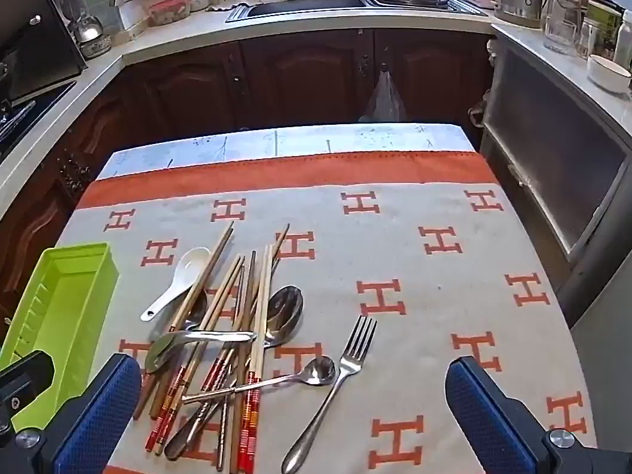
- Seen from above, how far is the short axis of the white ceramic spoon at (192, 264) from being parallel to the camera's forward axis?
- Approx. 69°
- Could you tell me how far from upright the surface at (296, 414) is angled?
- Approx. 90°
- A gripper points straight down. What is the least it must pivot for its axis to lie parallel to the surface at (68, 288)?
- Approx. 87°
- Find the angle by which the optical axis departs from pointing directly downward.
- Approx. 44°
